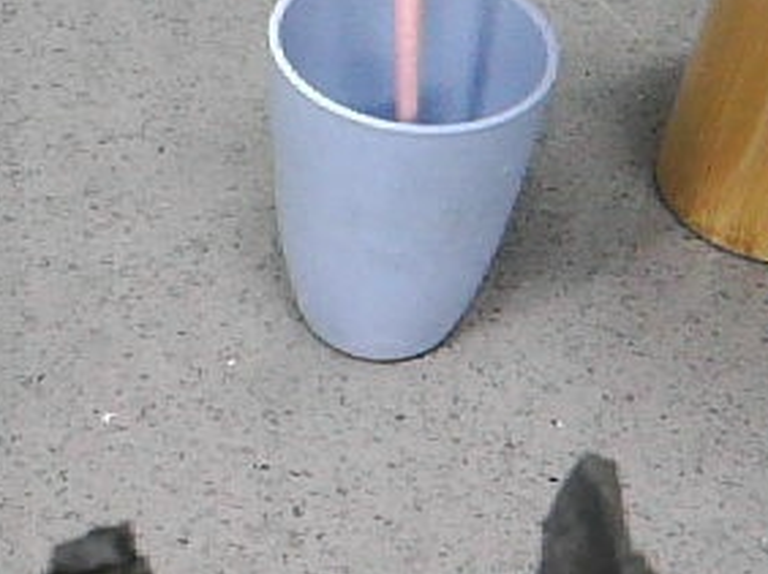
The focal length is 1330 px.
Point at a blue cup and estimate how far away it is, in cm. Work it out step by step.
Location: (393, 208)
Edges: (276, 160), (526, 160)
Apparent size = 526 - 276 = 250 px
Actual size ~ 6.9 cm
Depth = focal length * actual size / apparent size = 1330 * 6.9 / 250 = 36.7 cm
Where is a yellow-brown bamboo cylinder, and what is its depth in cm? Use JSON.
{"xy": [758, 180], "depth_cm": 44.6}
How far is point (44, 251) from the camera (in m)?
0.44
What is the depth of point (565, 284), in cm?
45.3
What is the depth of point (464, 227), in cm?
36.9
